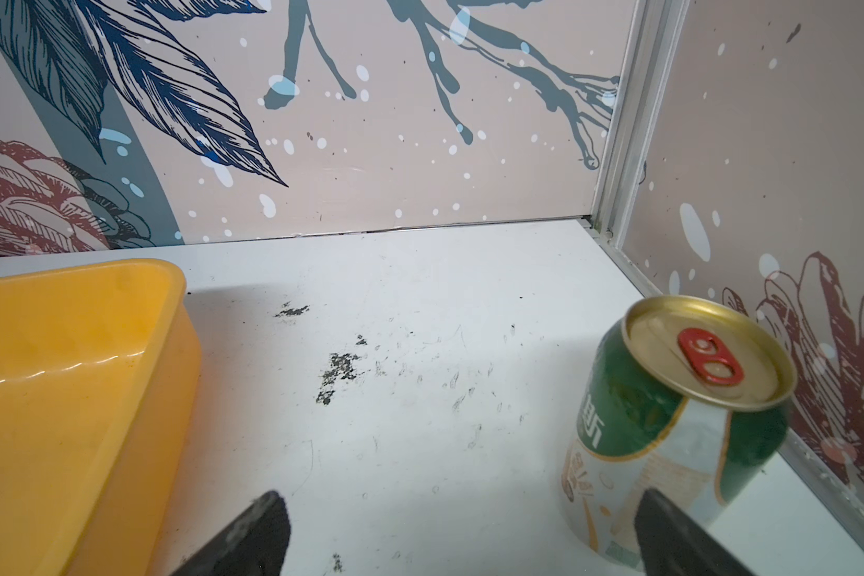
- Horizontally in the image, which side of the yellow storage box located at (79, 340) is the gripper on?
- right
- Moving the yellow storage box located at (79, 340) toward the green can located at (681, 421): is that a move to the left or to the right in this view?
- right
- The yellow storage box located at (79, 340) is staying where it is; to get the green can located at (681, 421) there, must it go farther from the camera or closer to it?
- farther
